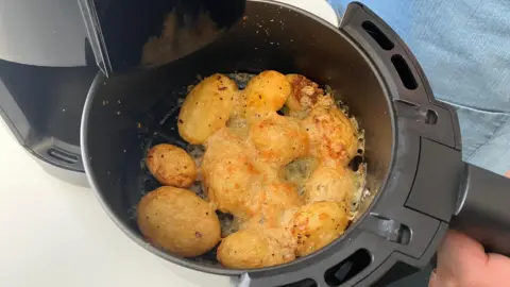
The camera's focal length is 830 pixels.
Of the golden brown potato seen at (231, 175) and the vent slot on handle seen at (377, 35), the bigger one in real life is the golden brown potato.
Seen from the camera, the vent slot on handle seen at (377, 35) lies at a depth of 0.578 metres.
Measured point to point, the golden brown potato seen at (231, 175) and the vent slot on handle seen at (377, 35) are 0.143 metres apart.
